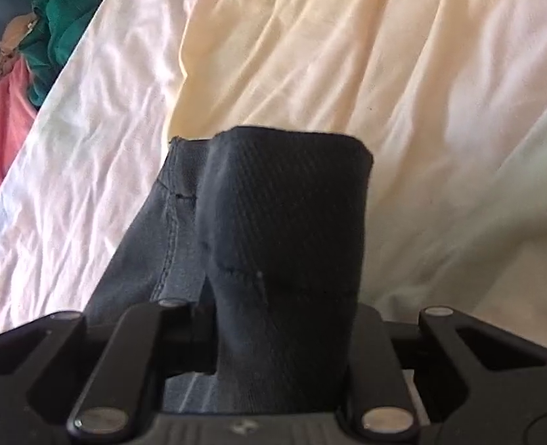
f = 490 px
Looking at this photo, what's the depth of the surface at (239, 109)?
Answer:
Roughly 0.316 meters.
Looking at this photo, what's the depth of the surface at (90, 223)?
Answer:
Roughly 0.392 meters.
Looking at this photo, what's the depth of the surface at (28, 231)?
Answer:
Roughly 0.478 meters.
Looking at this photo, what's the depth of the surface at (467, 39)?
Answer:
Roughly 0.210 meters.
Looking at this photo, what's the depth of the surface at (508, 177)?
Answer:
Roughly 0.171 meters.
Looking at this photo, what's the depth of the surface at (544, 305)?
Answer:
Roughly 0.144 meters.
